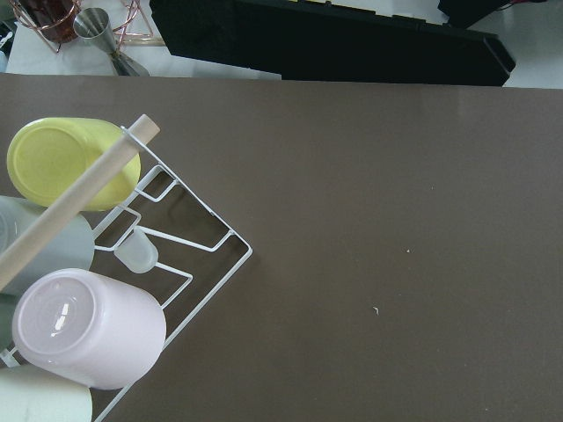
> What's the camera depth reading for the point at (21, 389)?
It's about 0.248 m away.
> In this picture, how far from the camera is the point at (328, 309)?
Around 0.380 m.
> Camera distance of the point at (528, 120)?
It's 0.412 m away.
